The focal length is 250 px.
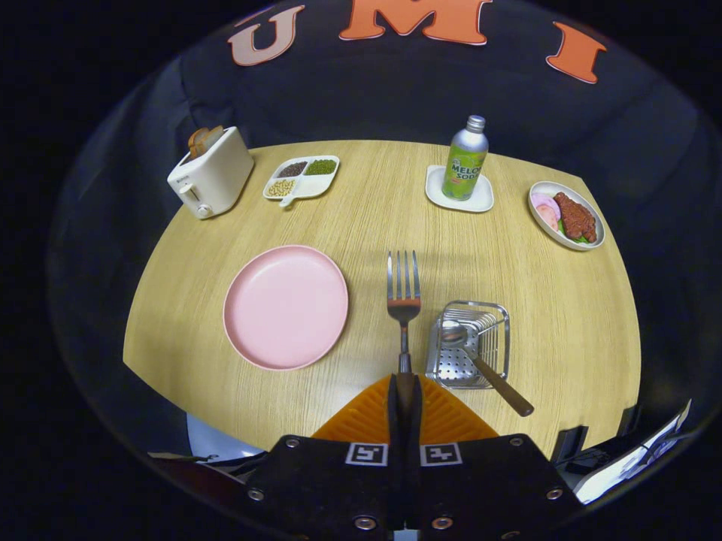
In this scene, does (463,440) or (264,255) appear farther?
(264,255)

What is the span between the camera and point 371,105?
1.705 feet

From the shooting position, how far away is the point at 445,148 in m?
0.50

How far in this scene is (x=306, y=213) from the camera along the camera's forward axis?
43.4cm

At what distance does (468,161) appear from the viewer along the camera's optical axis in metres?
0.31

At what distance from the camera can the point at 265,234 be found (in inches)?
16.49

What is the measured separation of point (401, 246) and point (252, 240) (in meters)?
0.26

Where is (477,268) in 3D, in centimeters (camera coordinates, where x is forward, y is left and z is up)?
(33.8, -17.2, 0.4)

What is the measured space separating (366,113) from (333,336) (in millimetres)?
642

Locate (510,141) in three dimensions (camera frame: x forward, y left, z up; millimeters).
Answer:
(497, -386, 422)

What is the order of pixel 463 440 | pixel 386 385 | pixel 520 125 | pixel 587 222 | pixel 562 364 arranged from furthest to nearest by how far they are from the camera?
pixel 520 125 → pixel 587 222 → pixel 562 364 → pixel 386 385 → pixel 463 440

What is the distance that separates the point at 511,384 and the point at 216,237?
0.58 meters

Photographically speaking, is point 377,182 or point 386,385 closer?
point 386,385

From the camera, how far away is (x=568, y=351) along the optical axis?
0.25m

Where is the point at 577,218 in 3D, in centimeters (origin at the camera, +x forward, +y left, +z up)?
(32.5, -40.2, 12.5)

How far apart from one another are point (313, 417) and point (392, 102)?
30.16 inches

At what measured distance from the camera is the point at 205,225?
1.507 feet

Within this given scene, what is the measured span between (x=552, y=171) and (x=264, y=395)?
2.636 ft

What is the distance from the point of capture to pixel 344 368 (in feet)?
0.95

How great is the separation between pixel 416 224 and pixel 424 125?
15.79 inches

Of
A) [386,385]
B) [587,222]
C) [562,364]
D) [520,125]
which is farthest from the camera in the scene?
[520,125]

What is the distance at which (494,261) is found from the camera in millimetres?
339

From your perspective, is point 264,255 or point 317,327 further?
point 264,255
